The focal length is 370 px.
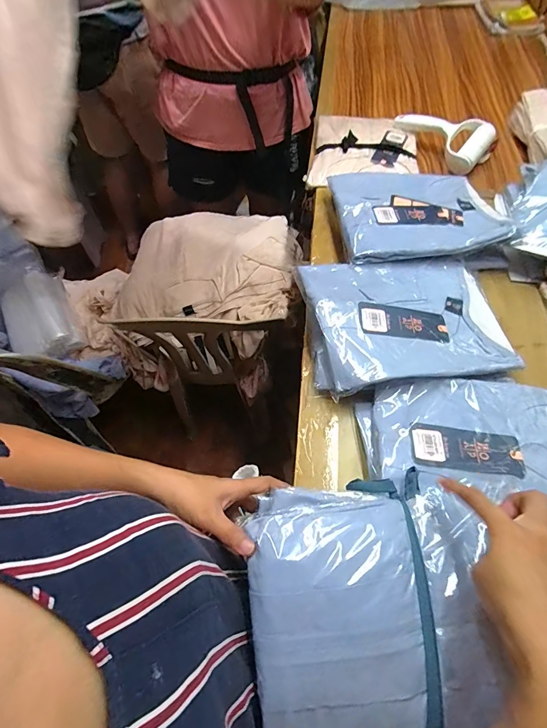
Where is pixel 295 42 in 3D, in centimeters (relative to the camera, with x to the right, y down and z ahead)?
(4.9, -71.3, 81.8)

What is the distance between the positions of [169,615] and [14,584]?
0.078 meters

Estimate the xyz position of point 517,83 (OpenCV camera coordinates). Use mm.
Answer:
(635, -733, 964)

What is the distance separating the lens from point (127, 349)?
1020 mm

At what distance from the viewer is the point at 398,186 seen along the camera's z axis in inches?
24.69

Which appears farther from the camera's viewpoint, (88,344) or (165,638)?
(88,344)

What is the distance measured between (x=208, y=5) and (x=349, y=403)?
2.456ft

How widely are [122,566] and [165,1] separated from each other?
439 millimetres

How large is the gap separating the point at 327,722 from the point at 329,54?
135.2cm

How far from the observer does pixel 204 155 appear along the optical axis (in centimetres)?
99.3

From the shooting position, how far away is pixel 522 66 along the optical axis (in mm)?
992

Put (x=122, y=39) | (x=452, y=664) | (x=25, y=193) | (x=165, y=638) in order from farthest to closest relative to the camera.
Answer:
(x=122, y=39)
(x=25, y=193)
(x=452, y=664)
(x=165, y=638)

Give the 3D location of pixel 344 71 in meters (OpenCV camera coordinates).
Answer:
(0.184, -0.764, 0.964)

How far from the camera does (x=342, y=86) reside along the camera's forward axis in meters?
0.917

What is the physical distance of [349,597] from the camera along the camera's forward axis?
0.957 feet

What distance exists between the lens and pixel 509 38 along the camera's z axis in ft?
3.417

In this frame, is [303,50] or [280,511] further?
[303,50]

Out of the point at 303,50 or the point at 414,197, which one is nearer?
the point at 414,197

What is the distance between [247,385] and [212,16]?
78.5 cm

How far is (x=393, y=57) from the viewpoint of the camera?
1.006 m

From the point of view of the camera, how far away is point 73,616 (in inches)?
6.60

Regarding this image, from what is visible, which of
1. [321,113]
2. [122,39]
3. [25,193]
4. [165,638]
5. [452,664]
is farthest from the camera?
[122,39]

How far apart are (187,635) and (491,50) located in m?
1.464
